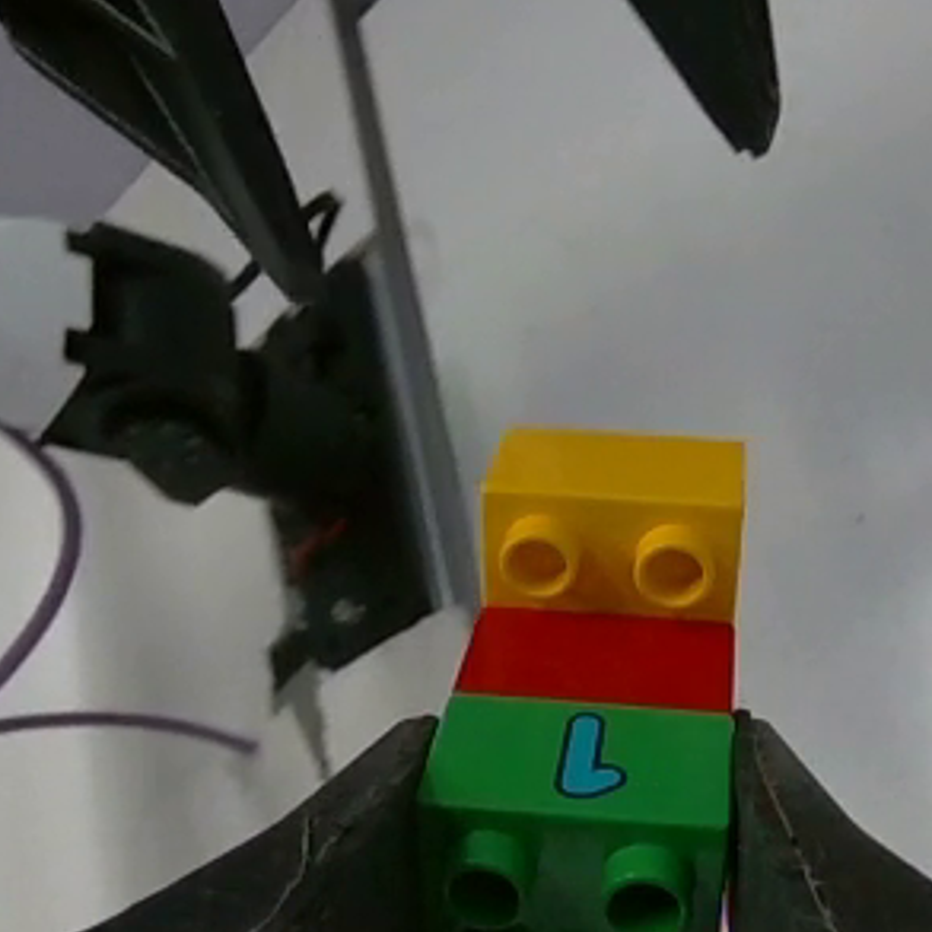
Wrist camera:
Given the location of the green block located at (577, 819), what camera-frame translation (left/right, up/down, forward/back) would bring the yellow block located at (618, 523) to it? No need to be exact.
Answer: Left by 4 millimetres, down by 30 millimetres and back by 25 millimetres
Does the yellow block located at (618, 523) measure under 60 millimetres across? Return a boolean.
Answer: True
